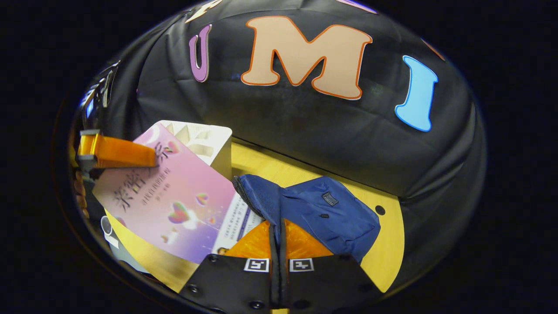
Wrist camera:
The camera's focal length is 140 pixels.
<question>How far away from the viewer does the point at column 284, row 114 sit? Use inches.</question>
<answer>It's roughly 17.2 in from the lens.</answer>
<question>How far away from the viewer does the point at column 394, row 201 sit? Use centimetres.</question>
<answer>That's 48.0 cm.</answer>
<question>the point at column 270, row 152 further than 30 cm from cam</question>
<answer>yep</answer>
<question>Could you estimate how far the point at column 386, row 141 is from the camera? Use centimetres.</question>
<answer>Roughly 35.7 cm from the viewpoint.</answer>
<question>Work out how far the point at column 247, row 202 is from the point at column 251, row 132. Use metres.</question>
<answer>Approximately 0.440 m.</answer>
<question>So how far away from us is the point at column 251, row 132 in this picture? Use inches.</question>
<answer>It's 21.4 in away.</answer>
